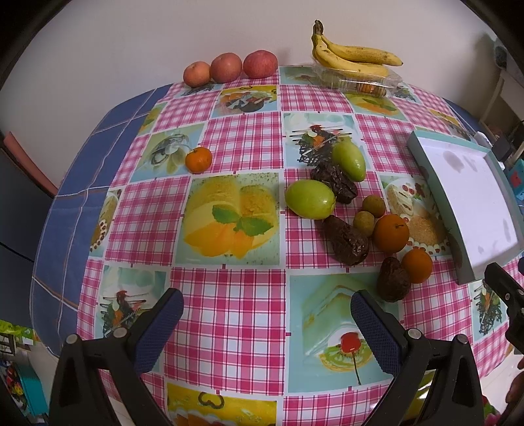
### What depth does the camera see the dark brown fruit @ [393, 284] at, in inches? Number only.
5.8

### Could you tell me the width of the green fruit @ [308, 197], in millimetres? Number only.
49

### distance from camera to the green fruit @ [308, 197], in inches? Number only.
7.2

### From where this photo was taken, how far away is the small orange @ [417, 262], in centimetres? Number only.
15.1

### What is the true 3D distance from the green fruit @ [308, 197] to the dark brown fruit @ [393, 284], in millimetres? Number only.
113

